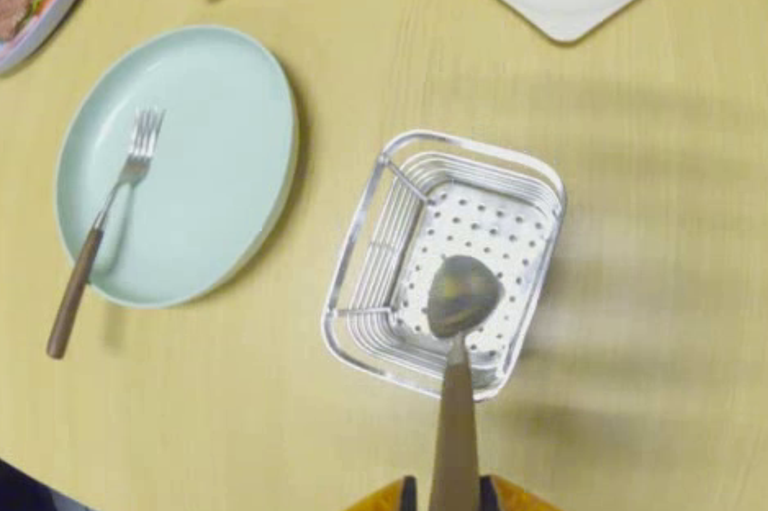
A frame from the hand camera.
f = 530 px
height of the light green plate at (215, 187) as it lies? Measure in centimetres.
1.8
